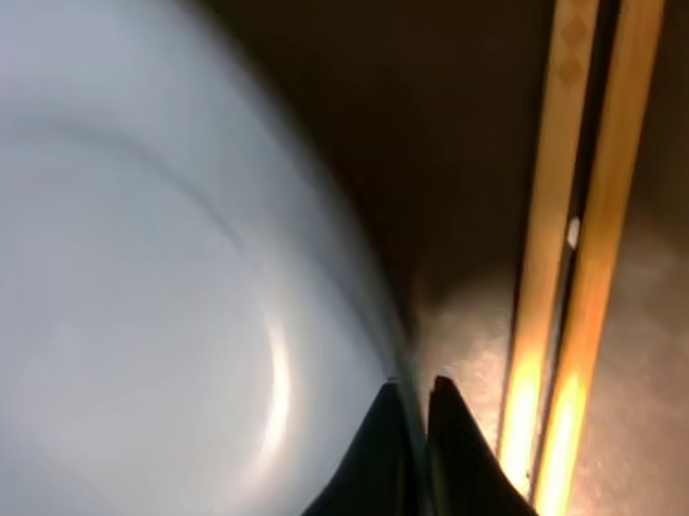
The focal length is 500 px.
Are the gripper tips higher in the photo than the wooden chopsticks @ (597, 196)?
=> no
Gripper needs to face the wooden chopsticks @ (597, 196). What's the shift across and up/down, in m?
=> right by 0.039; up by 0.036
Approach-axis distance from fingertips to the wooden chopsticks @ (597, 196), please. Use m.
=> 0.026
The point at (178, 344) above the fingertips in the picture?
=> yes
